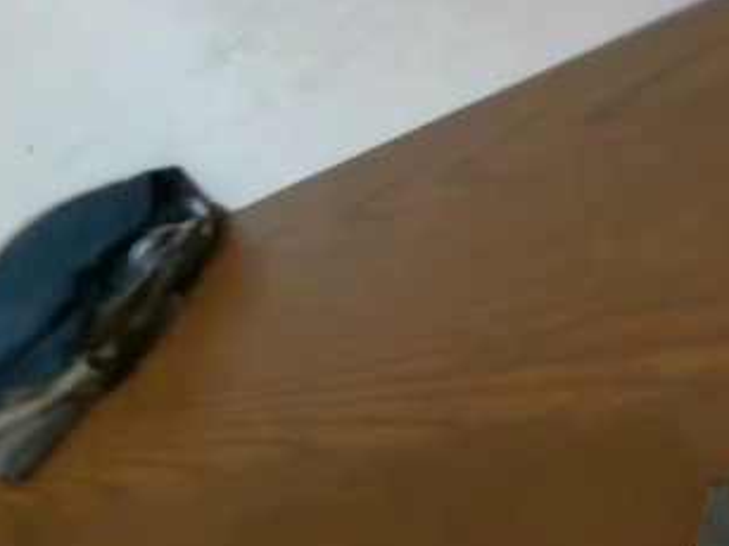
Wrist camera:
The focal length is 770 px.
Not the pixel distance, the real one: how far is the point at (172, 34) from the point at (39, 428)? Answer: 348 millimeters
Not the pixel distance, the real one: how far is the point at (252, 528) from the point at (300, 100)? Answer: 392 millimeters
Not the pixel distance, the real one: how far is the point at (219, 511) from the point at (701, 17)? Answer: 432 millimeters
Compute the depth of the point at (219, 511) in camera coordinates. Answer: 416 millimeters
What's the distance from my viewpoint to the point at (701, 17)? Answer: 515 millimeters
At what distance from the camera does the point at (39, 428) appear? Answer: 598 millimeters
